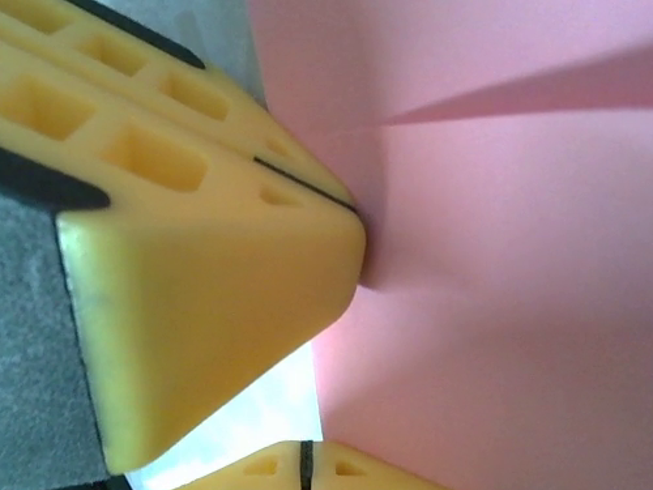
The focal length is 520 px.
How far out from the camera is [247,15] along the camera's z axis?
0.081 m

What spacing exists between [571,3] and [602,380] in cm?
3.4

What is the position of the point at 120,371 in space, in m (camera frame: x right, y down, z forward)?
(-0.020, 0.012, 0.048)

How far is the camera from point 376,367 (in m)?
0.078

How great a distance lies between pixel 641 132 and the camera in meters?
0.042

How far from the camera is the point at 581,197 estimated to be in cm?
4.7

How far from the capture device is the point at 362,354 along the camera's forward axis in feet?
0.261

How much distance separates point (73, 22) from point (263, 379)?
0.077 metres

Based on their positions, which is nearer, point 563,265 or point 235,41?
point 563,265

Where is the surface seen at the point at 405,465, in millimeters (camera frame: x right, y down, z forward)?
(12, 34, 78)

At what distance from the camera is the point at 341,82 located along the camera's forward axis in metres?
0.068

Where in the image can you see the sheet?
[541, 282]

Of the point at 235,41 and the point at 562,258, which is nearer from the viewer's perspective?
the point at 562,258

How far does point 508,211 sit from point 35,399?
5.1 centimetres

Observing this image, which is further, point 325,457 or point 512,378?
point 325,457

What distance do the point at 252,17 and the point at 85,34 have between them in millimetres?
25

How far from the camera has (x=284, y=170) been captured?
6.8 centimetres

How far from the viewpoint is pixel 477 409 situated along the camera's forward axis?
6.4cm
